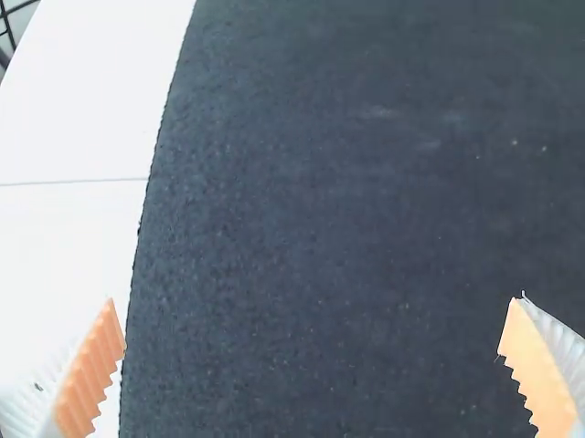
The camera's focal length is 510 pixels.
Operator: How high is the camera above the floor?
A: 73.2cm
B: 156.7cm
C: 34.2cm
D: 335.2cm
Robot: C: 34.2cm
